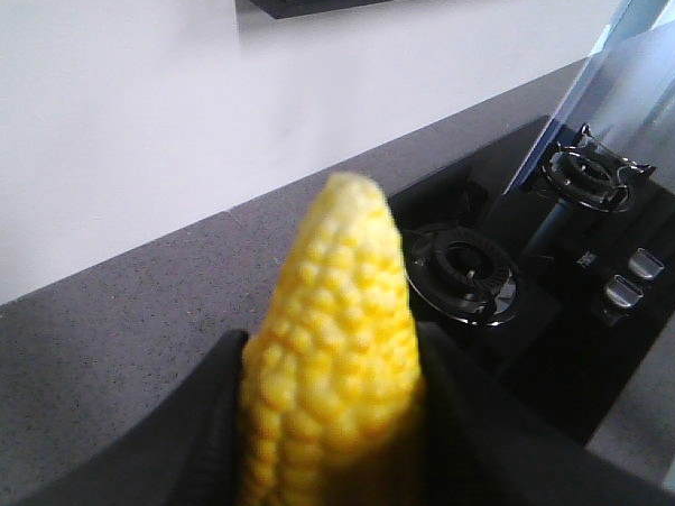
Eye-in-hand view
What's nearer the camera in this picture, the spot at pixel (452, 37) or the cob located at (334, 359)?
the cob located at (334, 359)
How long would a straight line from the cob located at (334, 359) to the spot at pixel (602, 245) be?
93.0 cm
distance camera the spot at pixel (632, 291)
80.2 cm
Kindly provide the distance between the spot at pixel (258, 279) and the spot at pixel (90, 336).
19.9 cm
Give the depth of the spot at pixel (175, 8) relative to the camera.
49.2 cm
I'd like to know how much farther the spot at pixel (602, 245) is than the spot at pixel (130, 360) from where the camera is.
34.3 cm
